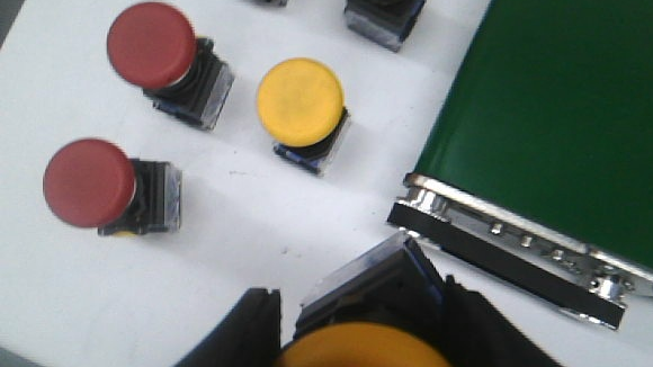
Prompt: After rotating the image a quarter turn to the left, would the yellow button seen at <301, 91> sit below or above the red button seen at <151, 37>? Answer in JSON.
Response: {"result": "above"}

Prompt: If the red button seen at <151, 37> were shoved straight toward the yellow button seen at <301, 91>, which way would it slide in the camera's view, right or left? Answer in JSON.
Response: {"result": "right"}

